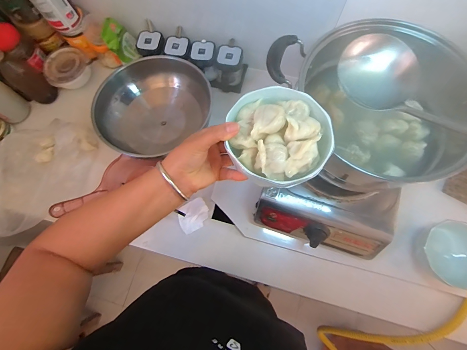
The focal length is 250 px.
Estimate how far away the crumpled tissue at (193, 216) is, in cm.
65.7
